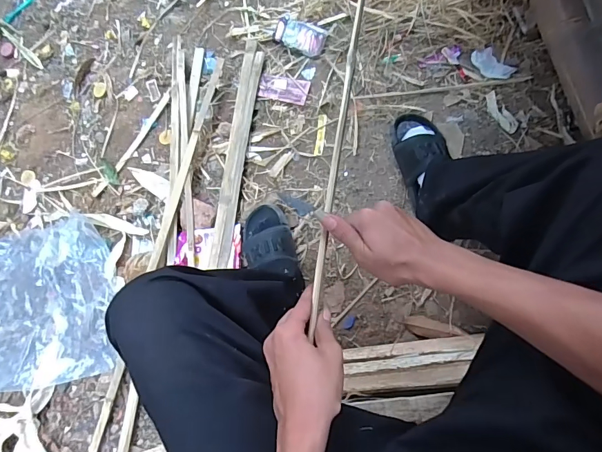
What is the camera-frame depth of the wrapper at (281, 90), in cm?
92.1
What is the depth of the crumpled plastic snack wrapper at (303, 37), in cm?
92.2
